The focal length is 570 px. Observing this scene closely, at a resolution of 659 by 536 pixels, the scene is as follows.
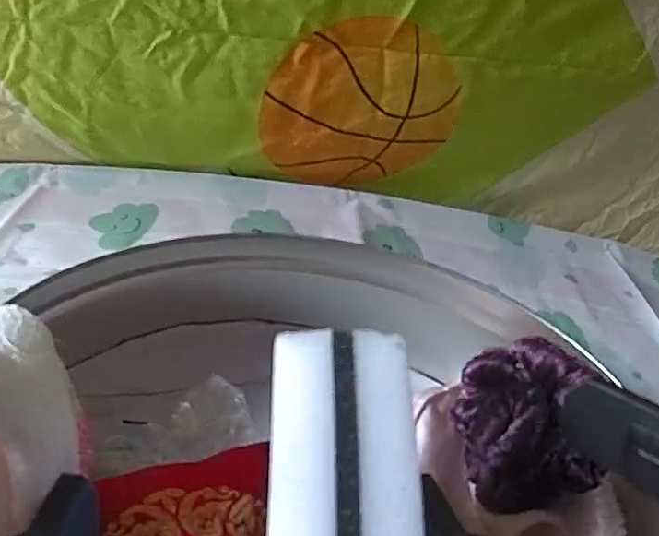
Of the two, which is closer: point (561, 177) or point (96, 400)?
point (96, 400)

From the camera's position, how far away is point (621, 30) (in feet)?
1.222

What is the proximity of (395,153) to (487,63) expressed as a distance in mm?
103

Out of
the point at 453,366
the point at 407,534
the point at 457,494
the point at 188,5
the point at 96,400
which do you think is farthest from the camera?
the point at 188,5

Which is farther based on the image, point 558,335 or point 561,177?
point 561,177

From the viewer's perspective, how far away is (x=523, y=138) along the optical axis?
1.436 ft

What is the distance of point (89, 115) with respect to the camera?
0.385 meters

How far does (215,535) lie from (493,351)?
11.0 cm

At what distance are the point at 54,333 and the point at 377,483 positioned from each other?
0.165m

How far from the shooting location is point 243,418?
6.71 inches

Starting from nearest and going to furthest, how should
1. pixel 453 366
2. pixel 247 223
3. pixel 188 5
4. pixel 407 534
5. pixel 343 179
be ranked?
pixel 407 534
pixel 453 366
pixel 188 5
pixel 247 223
pixel 343 179

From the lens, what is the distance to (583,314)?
0.382 m

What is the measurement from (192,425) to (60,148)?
33.0 centimetres

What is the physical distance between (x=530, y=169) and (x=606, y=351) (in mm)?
180

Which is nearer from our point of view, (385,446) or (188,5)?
(385,446)

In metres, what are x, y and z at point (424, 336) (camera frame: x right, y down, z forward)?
(0.046, 0.032, 0.265)

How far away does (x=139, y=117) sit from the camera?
1.288 ft

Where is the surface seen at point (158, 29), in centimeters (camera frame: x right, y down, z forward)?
(-11.1, -16.7, 35.2)

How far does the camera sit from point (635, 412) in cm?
11.0

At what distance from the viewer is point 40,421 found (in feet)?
0.323

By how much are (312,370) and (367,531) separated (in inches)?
1.31

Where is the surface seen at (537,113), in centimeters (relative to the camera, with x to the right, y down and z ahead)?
(16.9, -12.5, 42.0)

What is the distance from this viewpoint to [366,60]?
38.0 cm
